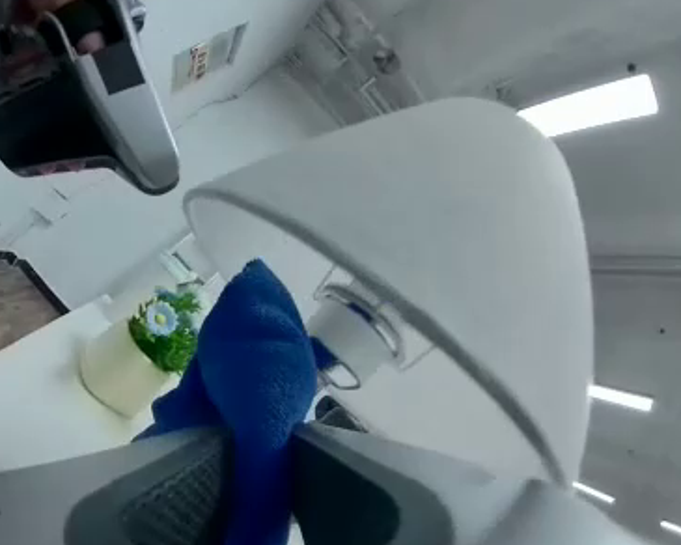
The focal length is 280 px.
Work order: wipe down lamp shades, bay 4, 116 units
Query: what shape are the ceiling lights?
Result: They're long, narrow rectangles.
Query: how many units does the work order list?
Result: 116 units
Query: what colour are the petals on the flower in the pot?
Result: light blue
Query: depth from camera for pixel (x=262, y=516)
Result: 72 millimetres
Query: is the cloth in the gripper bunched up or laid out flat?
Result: It's bunched up between the jaws.
